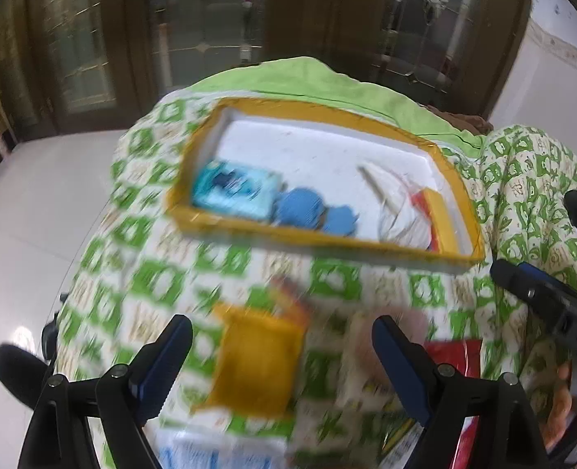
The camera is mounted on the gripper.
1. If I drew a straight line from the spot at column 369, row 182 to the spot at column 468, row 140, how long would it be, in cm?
26.7 cm
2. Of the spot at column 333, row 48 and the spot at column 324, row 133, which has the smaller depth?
the spot at column 324, row 133
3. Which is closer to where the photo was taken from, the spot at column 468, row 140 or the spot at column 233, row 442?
the spot at column 233, row 442
